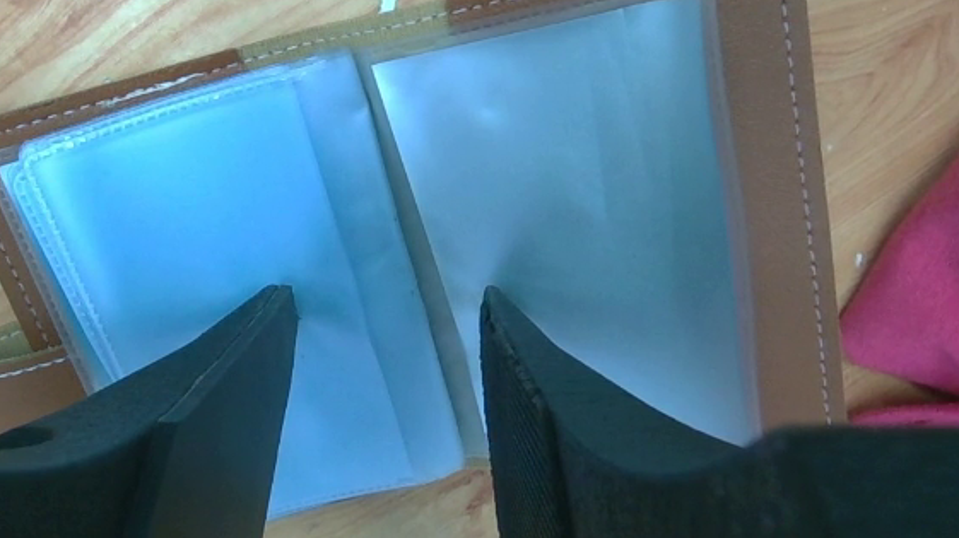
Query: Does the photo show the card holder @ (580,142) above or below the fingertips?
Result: above
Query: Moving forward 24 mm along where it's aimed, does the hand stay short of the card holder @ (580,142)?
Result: no
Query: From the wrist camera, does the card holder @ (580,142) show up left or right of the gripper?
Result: right
